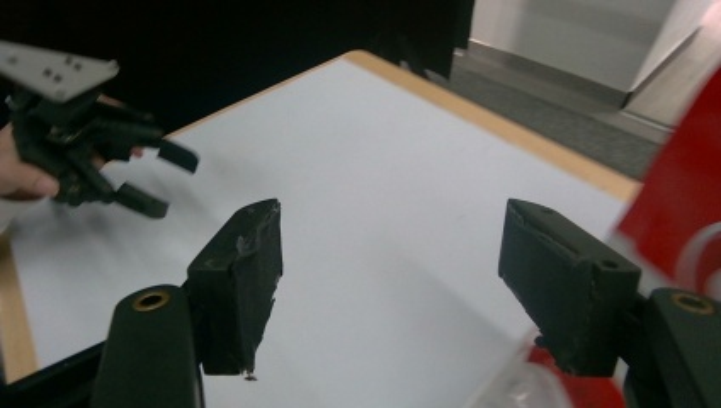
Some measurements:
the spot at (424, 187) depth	403 millimetres
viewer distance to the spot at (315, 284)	331 millimetres
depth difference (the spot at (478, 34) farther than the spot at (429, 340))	1549 millimetres
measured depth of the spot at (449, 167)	421 millimetres
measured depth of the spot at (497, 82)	1748 millimetres
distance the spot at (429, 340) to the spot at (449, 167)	204 millimetres
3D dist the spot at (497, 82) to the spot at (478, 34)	292 millimetres
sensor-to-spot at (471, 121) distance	492 millimetres
